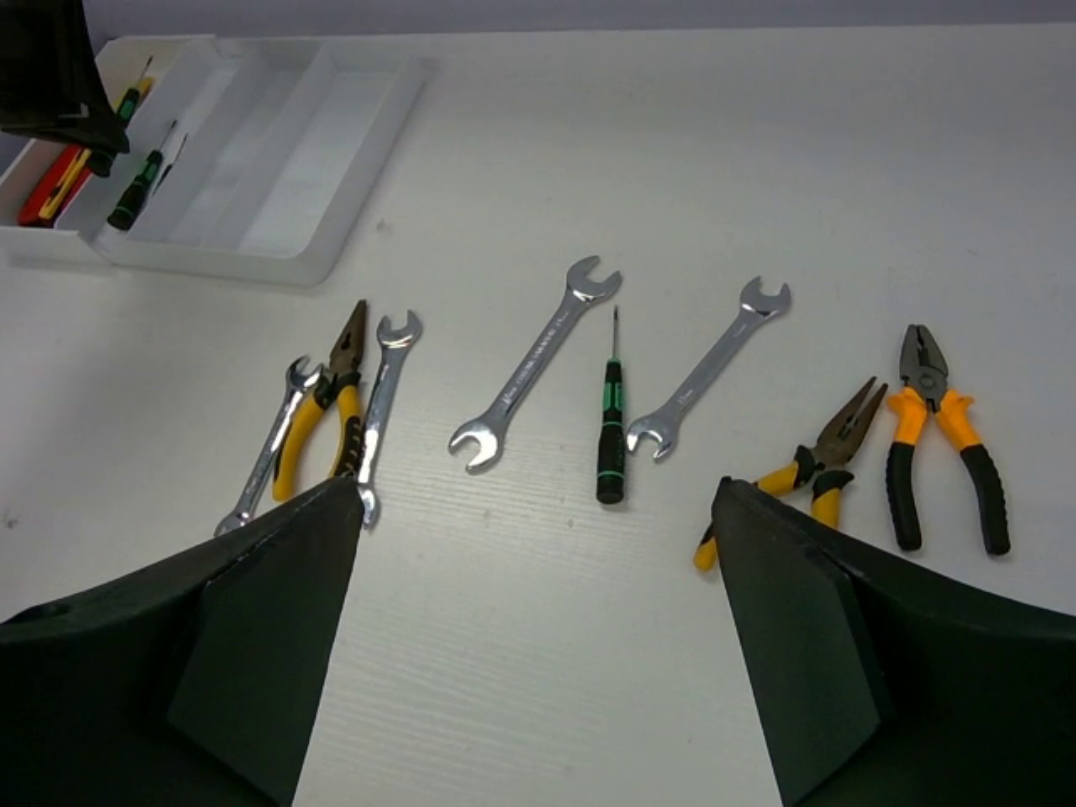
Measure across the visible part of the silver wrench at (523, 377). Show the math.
Real size ≈ 14.3 cm
Edge pixels: (477, 444), (591, 281)
Size in the image = sqrt((591 - 477)^2 + (444 - 281)^2) = 199 px
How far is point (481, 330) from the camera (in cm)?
47.6
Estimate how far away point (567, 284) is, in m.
0.480
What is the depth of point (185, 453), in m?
0.476
